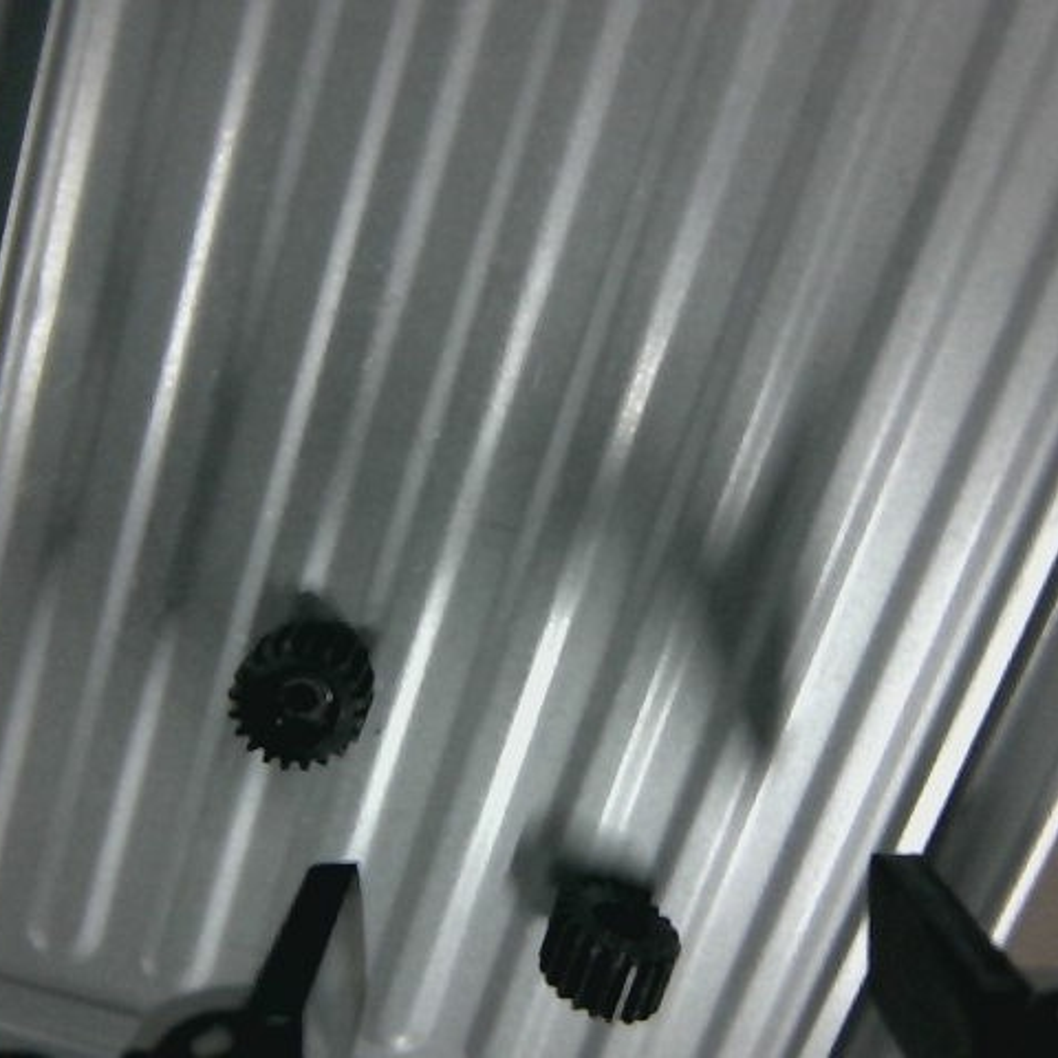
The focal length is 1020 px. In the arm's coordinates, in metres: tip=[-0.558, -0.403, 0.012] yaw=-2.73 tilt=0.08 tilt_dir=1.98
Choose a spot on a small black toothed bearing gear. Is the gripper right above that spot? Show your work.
Small black toothed bearing gear: pixel (303, 688)
Spot straight below the gripper: (606, 853)
Gap right in the picture: about -0.047 m
Gap up in the picture: about 0.035 m
Picture right, in the arm's axes = (cos(yaw), sin(yaw)) = (cos(-2.73), sin(-2.73)) = (-0.916, -0.400)
Picture up, in the arm's axes = (-sin(yaw), cos(yaw)) = (0.400, -0.916)
Move = gap right * picture right + gap up * picture up = -0.047 * (-0.916, -0.400) + 0.035 * (0.400, -0.916) = (0.057, -0.013) m
New position = tip + move = (-0.558, -0.403) + (0.057, -0.013) = (-0.501, -0.416) m
Distance to move = sqrt(0.057^2 + (-0.013)^2) = 0.058 m
Lined up (within 0.02 m)? 0.058 >= 0.02, so no
